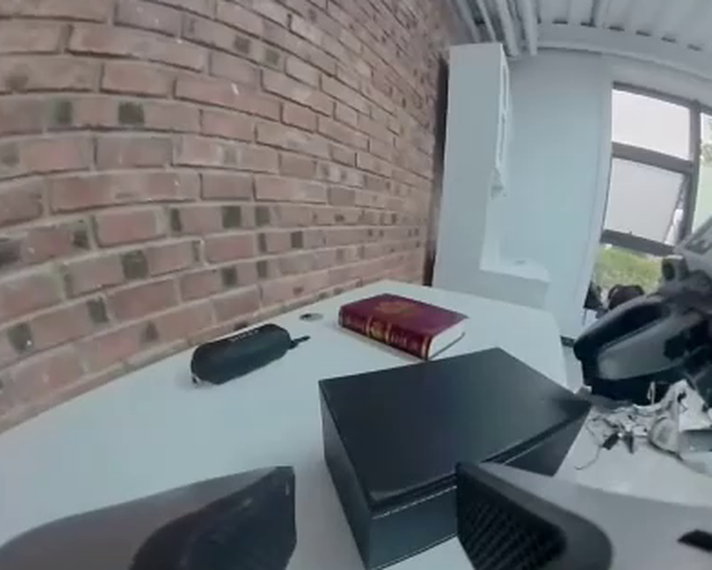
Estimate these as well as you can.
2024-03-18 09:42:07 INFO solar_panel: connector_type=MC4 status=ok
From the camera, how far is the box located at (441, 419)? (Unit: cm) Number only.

16.6

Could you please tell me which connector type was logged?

MC4

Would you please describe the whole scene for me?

A white table stands beside a brick wall, with a black box, a thick dark red book and a dark elongated case on it. Gripper fingers show along the bottom edge, and dark equipment sits on the right. A tall white cabinet and a window are in the background.

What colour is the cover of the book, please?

Dark red

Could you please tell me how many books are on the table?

One book

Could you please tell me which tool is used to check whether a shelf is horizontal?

A spirit level

